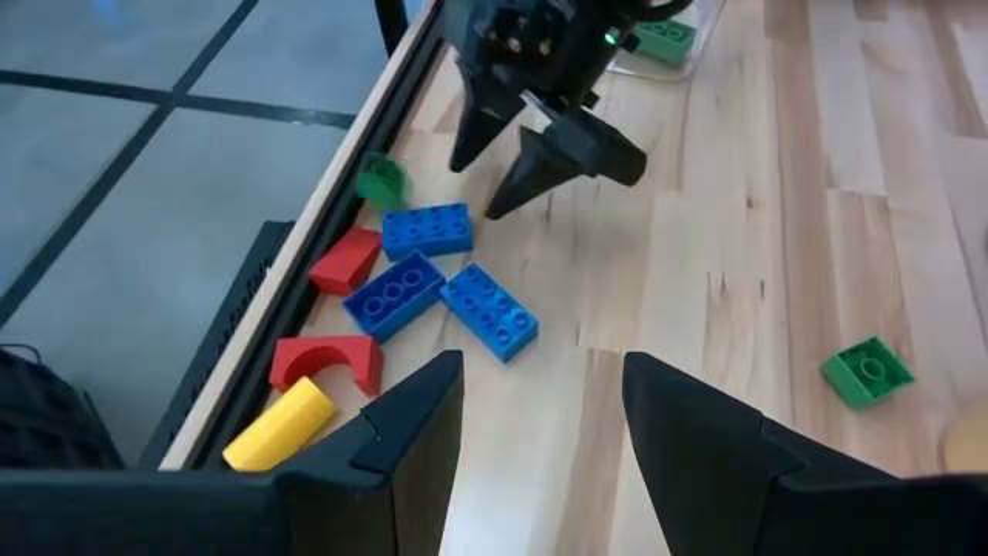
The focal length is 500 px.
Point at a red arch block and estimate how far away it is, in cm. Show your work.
Pixel: (303, 354)
Opposite edges: (274, 361), (382, 366)
Size in pixels = sqrt((382 - 274)**2 + (366 - 361)**2) = 108 px
Physical size ~ 6.5 cm
Distance = focal length * physical size / size in pixels = 500 * 6.5 / 108 = 30.1 cm
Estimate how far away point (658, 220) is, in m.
0.382
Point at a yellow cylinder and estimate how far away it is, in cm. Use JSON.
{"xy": [286, 425], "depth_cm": 28.7}
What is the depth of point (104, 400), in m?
1.224
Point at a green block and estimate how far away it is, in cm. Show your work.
Pixel: (866, 372)
Opposite edges: (837, 390), (894, 356)
Size in pixels = sqrt((894 - 837)**2 + (390 - 356)**2) = 66 px
Physical size ~ 3.8 cm
Distance = focal length * physical size / size in pixels = 500 * 3.8 / 66 = 28.8 cm
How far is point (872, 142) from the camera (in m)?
0.412
